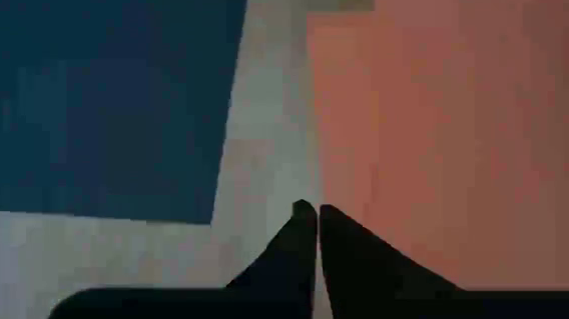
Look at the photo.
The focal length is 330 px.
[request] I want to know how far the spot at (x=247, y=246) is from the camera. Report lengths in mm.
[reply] ~147 millimetres.
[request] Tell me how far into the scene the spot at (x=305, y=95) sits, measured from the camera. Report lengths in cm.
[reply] ~18.3 centimetres.
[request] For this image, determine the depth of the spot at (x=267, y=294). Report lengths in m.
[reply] ~0.034 metres.
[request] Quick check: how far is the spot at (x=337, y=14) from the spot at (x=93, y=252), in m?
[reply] ~0.191 metres.
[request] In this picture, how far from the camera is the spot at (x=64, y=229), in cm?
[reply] ~15.3 centimetres.
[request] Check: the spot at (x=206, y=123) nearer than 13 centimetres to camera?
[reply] No.
